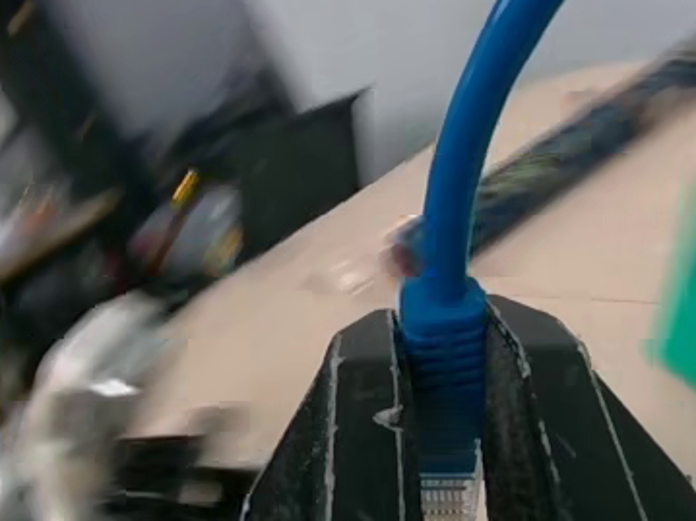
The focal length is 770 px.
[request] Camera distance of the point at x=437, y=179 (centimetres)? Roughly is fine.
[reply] 8 cm, roughly.
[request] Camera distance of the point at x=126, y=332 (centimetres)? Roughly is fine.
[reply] 27 cm, roughly.
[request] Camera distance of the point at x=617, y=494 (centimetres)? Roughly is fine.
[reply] 6 cm, roughly.
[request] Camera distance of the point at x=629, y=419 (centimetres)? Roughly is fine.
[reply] 7 cm, roughly.
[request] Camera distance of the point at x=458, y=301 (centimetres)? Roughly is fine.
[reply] 9 cm, roughly.
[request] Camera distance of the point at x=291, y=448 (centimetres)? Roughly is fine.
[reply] 7 cm, roughly.
